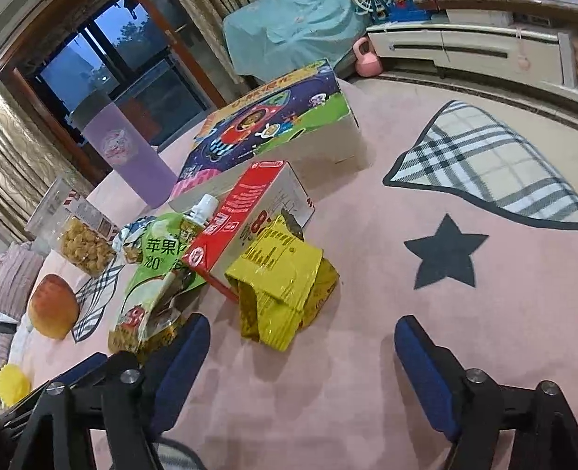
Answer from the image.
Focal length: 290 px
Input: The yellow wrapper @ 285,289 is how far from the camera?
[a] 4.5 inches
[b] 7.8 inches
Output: a
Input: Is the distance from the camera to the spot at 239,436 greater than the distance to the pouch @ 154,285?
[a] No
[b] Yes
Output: a
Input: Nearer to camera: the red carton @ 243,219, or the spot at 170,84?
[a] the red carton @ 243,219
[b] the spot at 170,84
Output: a
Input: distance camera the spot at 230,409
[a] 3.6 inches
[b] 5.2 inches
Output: b
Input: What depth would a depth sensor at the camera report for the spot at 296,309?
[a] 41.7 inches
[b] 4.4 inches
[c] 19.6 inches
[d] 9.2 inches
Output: b
